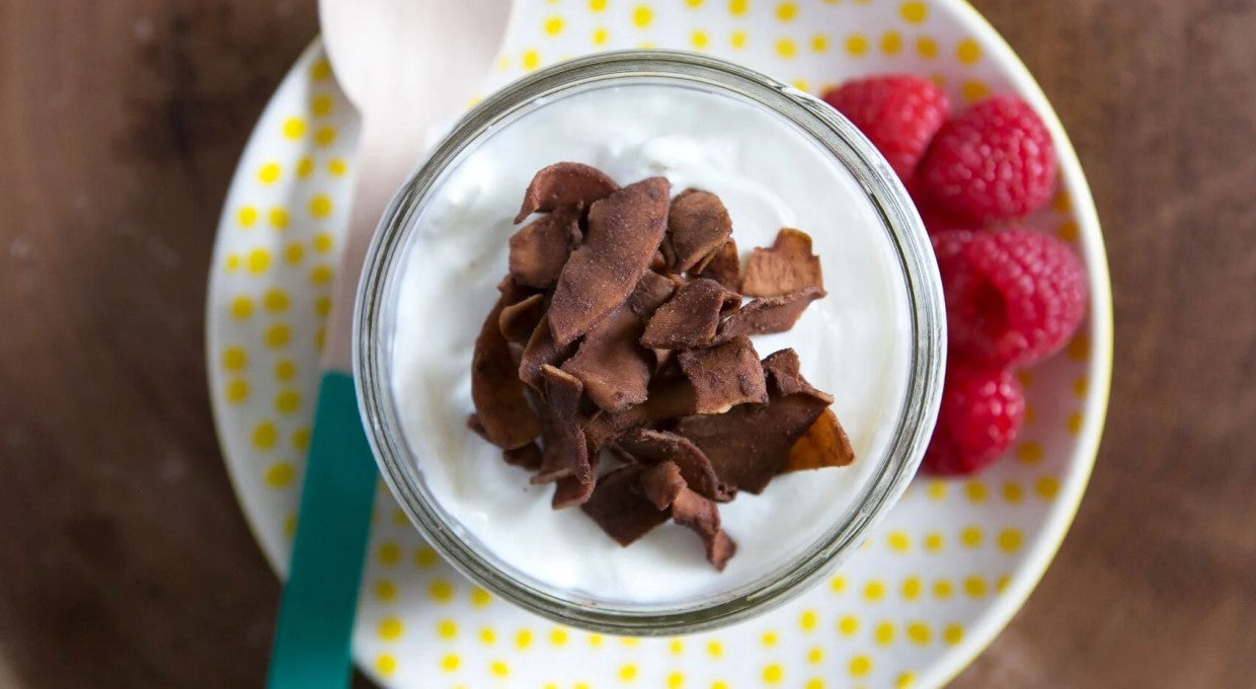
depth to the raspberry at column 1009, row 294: 231 millimeters
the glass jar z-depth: 216 millimeters
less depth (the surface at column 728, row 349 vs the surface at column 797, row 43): The surface at column 728, row 349
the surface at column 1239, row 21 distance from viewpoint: 259 millimeters
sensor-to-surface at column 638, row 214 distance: 200 millimeters
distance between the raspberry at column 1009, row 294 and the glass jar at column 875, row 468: 38 millimeters
